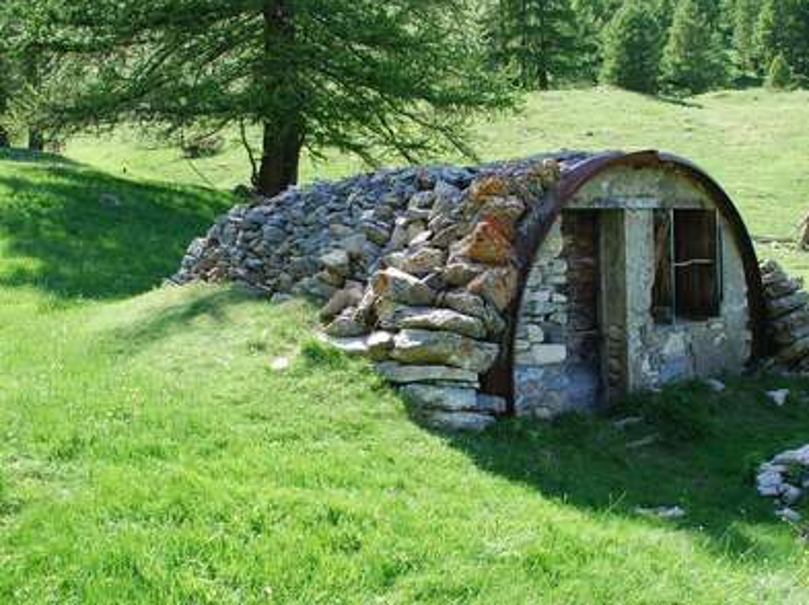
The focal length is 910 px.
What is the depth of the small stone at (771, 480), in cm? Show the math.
Edges: (770, 466), (770, 497)
Real size ≈ 32.2 cm
Size in the image = 497 - 466 = 31 px
Distance from the camera = focal length · real size / size in the image = 910 · 32.2 / 31 = 945.2 cm
